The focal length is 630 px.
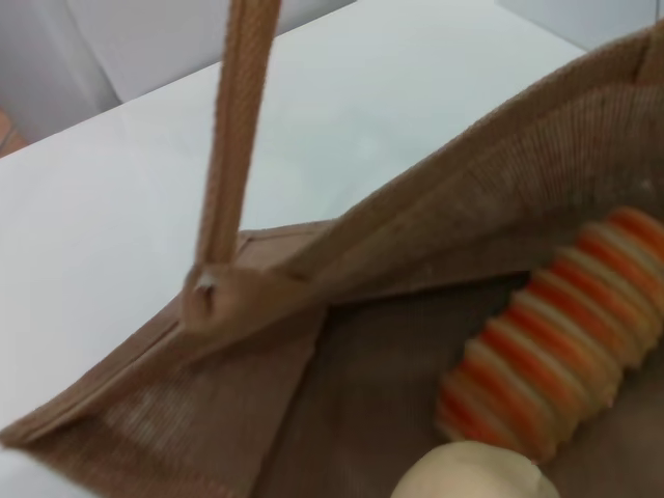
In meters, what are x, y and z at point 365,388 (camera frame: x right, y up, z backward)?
(0.015, -0.077, -0.349)

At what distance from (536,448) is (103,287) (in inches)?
13.82

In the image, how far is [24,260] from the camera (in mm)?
545

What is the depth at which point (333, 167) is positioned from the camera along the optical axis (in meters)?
0.532

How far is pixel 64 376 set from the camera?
434mm

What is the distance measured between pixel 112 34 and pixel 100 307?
35.9 cm

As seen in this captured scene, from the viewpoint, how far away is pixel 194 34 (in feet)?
2.404

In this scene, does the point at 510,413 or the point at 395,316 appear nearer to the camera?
the point at 510,413

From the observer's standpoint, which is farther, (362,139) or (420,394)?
(362,139)

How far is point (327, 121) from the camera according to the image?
59.0 centimetres

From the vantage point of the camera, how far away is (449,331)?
36.2cm

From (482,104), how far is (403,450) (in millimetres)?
327

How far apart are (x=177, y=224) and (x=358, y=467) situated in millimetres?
286

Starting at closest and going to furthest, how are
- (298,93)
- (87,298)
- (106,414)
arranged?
(106,414)
(87,298)
(298,93)

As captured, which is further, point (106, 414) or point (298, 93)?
point (298, 93)

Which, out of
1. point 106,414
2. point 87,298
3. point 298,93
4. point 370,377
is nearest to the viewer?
point 106,414

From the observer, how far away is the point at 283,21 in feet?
2.502

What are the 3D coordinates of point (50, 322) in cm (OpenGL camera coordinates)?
(-21.8, -5.4, -47.8)

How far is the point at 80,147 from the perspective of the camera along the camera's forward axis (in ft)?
2.212

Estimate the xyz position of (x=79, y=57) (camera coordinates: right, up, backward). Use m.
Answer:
(-0.283, 0.211, -0.692)

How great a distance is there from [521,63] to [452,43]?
0.305 feet

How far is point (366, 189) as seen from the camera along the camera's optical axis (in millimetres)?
497

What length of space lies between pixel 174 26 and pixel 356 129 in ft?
0.954
